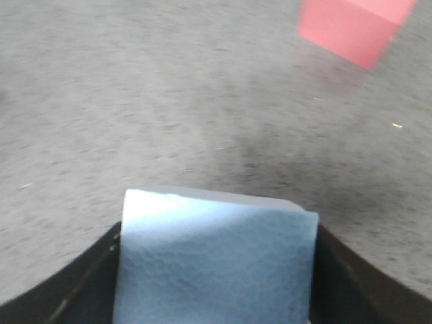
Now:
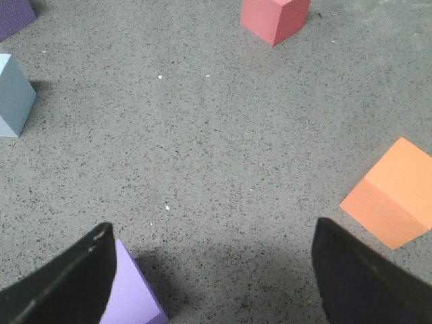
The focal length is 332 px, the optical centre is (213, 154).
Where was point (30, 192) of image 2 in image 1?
out of view
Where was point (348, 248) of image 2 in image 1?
on the gripper
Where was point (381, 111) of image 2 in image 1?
out of view
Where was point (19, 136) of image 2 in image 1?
out of view
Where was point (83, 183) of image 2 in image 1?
out of view
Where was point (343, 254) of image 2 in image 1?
on the gripper
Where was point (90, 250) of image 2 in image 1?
on the gripper
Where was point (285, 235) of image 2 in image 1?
out of view
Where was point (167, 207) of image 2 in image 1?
out of view
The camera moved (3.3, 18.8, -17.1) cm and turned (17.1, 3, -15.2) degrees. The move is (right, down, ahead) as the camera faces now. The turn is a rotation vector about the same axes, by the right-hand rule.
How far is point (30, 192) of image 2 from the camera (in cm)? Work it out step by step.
In image 1: out of view, so can't triangulate
Depth by eye ≈ 32.2 cm
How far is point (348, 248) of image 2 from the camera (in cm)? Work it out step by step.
In image 1: it moves with the camera, so can't triangulate
Depth by eye ≈ 8.8 cm
